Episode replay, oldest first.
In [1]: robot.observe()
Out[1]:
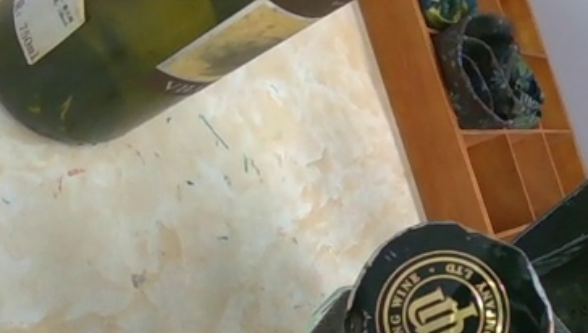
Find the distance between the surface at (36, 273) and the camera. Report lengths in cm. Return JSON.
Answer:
{"estimate_cm": 31.5}
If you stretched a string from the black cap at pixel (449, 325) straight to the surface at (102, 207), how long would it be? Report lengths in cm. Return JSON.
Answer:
{"estimate_cm": 27.9}
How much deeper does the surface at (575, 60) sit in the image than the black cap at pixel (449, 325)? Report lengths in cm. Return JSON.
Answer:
{"estimate_cm": 61.9}
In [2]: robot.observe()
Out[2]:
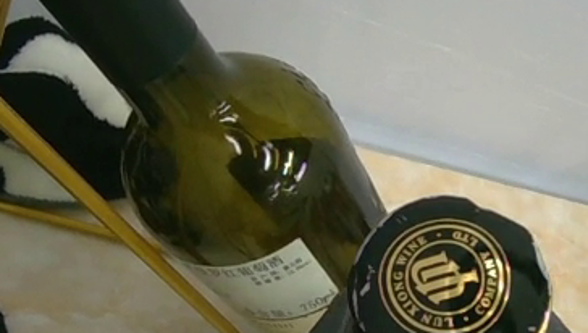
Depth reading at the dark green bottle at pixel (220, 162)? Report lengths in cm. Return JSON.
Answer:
{"estimate_cm": 21.7}
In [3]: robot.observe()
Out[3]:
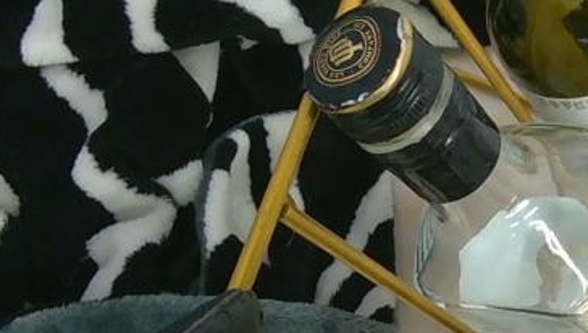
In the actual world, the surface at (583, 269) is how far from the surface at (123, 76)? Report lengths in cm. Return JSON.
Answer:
{"estimate_cm": 20.8}
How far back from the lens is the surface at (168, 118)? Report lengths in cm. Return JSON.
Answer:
{"estimate_cm": 30.8}
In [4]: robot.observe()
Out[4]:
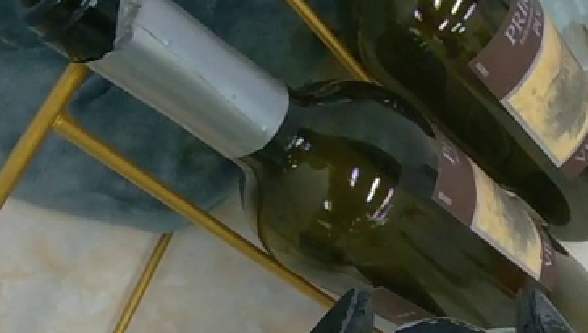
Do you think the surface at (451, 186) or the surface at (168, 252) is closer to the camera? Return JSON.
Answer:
{"estimate": "surface at (451, 186)"}
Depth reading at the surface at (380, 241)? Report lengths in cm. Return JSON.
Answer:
{"estimate_cm": 23.2}
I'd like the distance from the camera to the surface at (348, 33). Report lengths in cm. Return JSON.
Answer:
{"estimate_cm": 27.8}
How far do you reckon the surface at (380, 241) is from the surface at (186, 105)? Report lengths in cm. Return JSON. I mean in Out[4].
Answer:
{"estimate_cm": 7.5}
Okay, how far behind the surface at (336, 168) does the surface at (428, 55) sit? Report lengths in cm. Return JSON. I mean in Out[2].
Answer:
{"estimate_cm": 21.3}
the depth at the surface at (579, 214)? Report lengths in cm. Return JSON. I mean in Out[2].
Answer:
{"estimate_cm": 58.2}
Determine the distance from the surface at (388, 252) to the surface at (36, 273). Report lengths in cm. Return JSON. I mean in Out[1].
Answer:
{"estimate_cm": 25.0}
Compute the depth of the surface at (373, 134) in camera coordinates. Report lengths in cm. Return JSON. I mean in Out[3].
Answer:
{"estimate_cm": 16.0}
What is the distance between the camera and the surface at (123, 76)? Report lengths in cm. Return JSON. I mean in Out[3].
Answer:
{"estimate_cm": 31.6}
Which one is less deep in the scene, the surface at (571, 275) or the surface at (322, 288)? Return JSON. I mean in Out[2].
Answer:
{"estimate": "surface at (322, 288)"}
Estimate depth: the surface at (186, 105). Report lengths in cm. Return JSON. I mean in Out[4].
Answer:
{"estimate_cm": 20.9}
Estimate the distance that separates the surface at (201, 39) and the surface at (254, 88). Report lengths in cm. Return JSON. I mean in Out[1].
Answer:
{"estimate_cm": 18.5}
